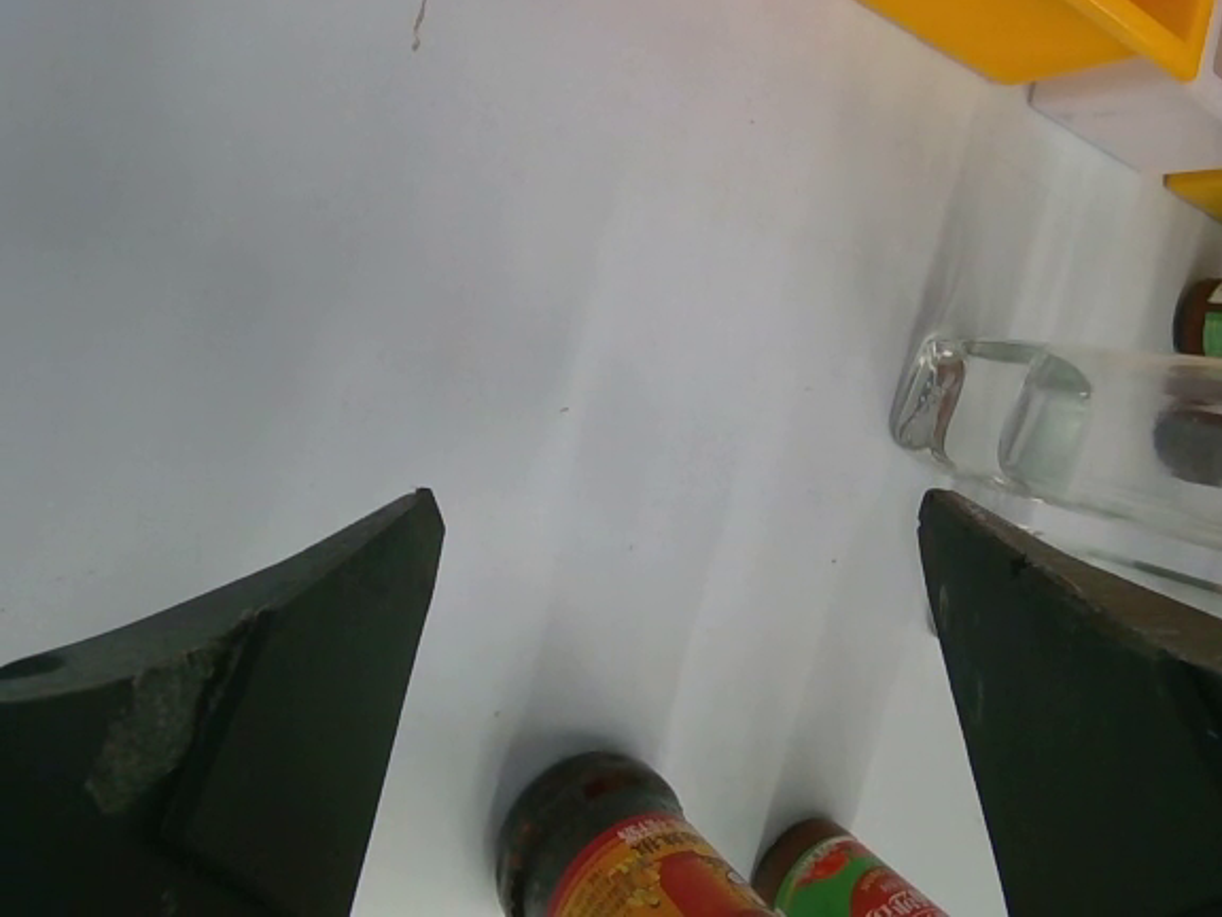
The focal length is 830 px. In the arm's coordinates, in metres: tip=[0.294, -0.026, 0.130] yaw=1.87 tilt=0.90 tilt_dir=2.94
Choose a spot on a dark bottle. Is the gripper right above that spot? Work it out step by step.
Dark bottle: pixel (597, 837)
Going straight down, the gripper lands at: (471, 431)
Offset right in the picture ~ 0.022 m
Offset up in the picture ~ -0.121 m
Picture right, in the arm's axes = (cos(yaw), sin(yaw)) = (cos(1.87), sin(1.87)) = (-0.295, 0.956)
Picture up, in the arm's axes = (-sin(yaw), cos(yaw)) = (-0.956, -0.295)
Move = offset right * picture right + offset up * picture up = 0.022 * (-0.295, 0.956) + (-0.121) * (-0.956, -0.295) = (0.109, 0.057) m
Target = tip + move = (0.294, -0.026) + (0.109, 0.057) = (0.403, 0.031) m
Length of the move = sqrt(0.109**2 + 0.057**2) = 0.123 m
Lined up (within 0.02 m)? 0.123 >= 0.02, so no
